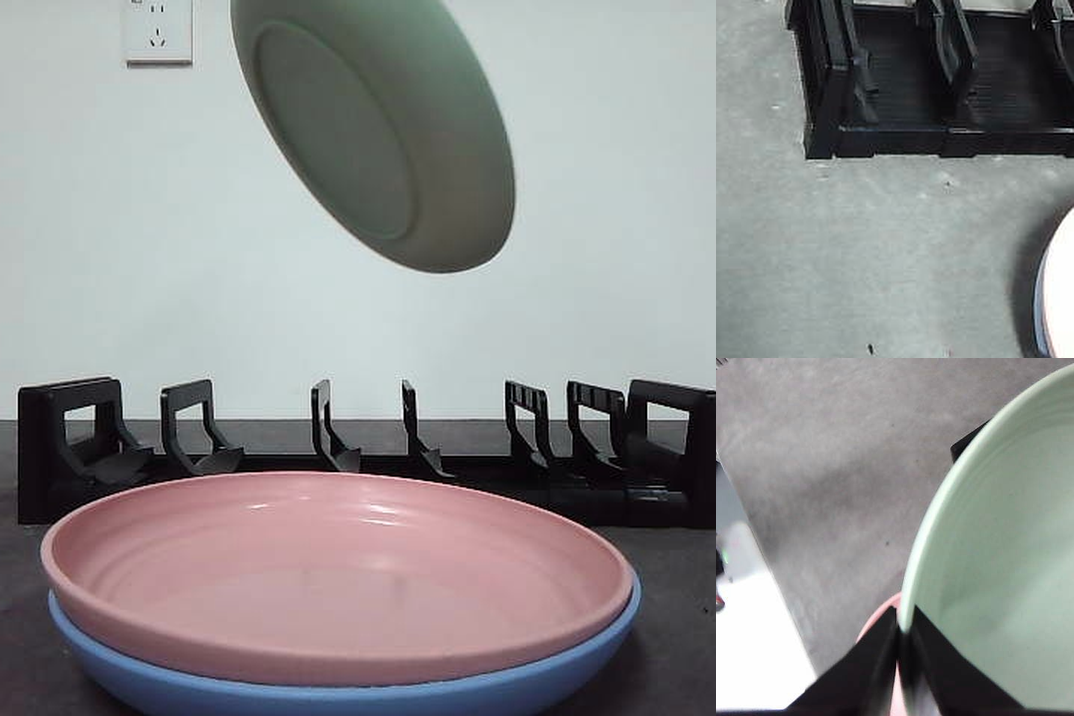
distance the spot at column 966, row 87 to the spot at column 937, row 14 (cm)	9
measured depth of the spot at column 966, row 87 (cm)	41
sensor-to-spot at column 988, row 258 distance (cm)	41
